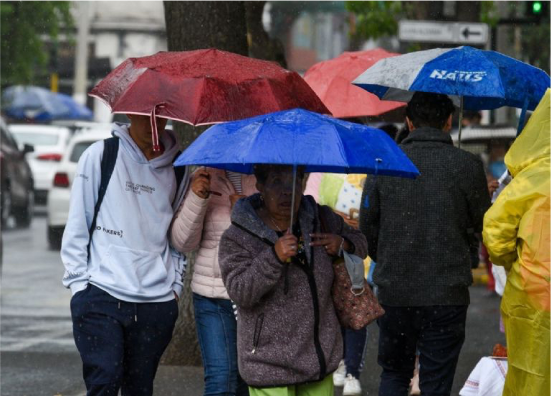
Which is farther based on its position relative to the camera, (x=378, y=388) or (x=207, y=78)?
(x=378, y=388)

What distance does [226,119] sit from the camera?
1073 cm

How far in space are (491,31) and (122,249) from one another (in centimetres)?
2862

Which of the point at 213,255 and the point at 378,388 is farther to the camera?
the point at 378,388

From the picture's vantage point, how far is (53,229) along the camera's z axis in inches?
1498

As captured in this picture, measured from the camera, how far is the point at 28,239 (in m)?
41.4

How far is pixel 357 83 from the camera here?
1323cm

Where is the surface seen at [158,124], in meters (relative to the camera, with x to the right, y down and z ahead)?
(-0.53, -0.33, 11.02)

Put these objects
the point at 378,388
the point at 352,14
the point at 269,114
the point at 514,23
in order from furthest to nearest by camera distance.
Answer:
the point at 352,14 > the point at 514,23 > the point at 378,388 > the point at 269,114

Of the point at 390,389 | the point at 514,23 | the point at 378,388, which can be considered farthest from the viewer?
the point at 514,23

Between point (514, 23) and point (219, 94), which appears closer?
point (219, 94)

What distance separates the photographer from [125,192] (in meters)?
11.0

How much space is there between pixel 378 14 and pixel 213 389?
85.1ft

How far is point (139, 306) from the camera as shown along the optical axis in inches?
431

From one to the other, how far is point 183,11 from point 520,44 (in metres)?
43.2

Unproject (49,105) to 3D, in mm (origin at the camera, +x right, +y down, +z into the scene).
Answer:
(-6791, -2775, 72962)

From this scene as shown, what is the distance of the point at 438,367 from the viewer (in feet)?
40.2

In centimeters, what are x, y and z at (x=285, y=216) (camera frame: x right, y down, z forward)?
(4, 8, 997)

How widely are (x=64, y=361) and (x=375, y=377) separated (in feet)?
8.92

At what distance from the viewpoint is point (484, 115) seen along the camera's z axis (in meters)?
61.9

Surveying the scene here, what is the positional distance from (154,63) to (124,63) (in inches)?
16.7

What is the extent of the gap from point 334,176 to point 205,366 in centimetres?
474

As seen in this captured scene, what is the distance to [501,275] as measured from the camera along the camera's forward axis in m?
16.5
